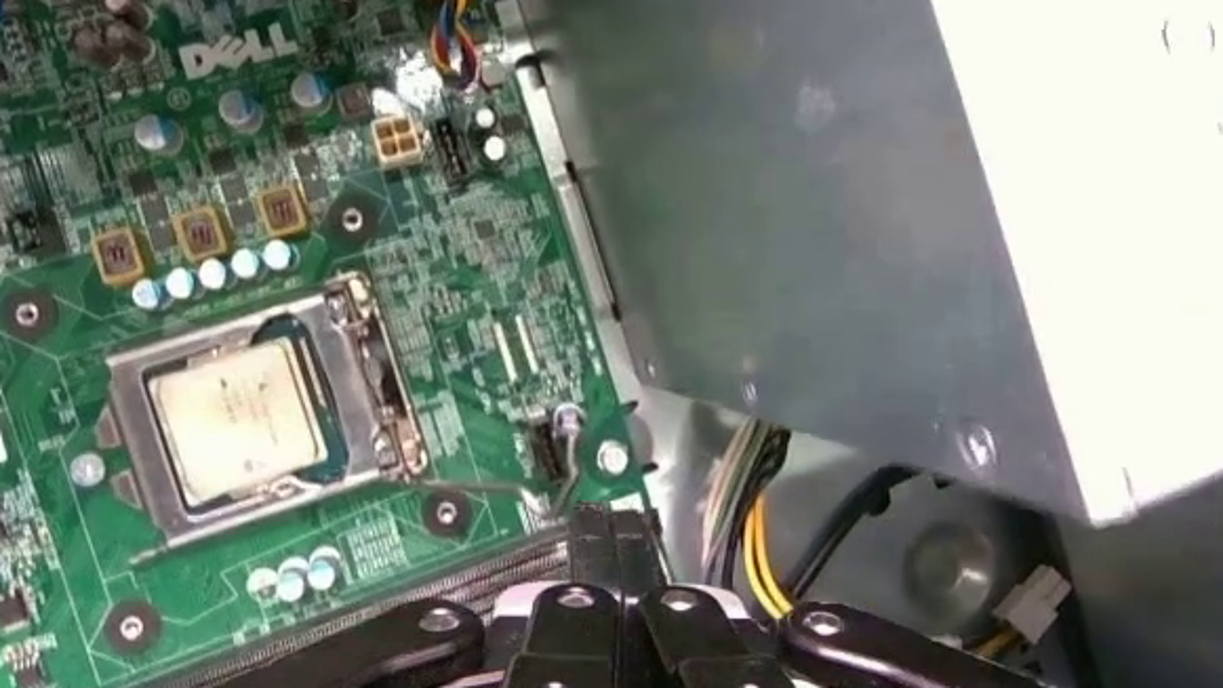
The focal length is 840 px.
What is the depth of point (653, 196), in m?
0.170
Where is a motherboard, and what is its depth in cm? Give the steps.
Location: (253, 369)
Opposite edges: (71, 2), (279, 633)
Size in pixels = √((279 − 71)² + (633 − 2)²) = 664 px
Physical size ≈ 15.6 cm
Depth = focal length × physical size ÷ size in pixels = 840 × 15.6 ÷ 664 = 19.7 cm
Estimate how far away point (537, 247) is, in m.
0.211
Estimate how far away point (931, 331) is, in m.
0.091
